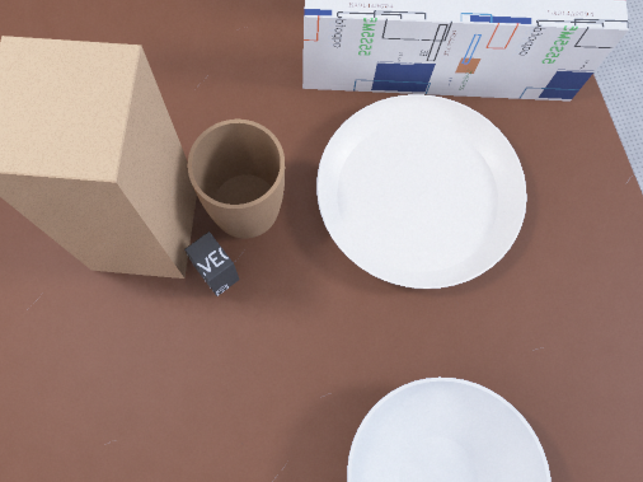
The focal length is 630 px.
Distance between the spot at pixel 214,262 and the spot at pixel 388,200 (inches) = 6.2
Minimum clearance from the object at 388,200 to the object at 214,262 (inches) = 3.1
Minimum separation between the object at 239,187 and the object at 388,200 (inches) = 1.1
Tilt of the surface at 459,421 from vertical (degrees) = 61
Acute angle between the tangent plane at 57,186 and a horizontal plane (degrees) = 90
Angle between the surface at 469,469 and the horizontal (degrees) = 1
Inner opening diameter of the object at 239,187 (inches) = 2.4
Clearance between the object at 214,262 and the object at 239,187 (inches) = 0.4
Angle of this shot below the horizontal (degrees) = 73
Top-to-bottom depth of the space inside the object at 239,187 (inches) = 3.1
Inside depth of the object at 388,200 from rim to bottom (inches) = 0.6
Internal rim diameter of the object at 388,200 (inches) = 6.4
